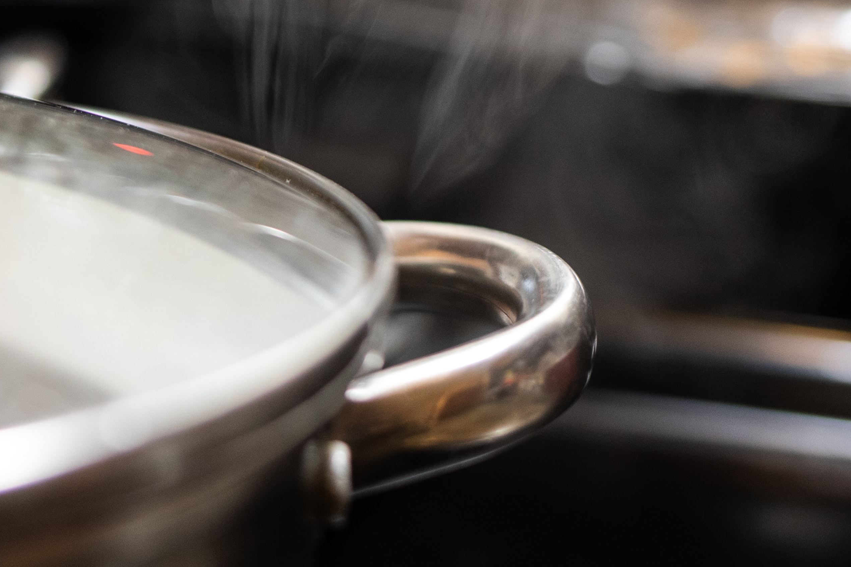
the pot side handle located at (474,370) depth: 321 mm
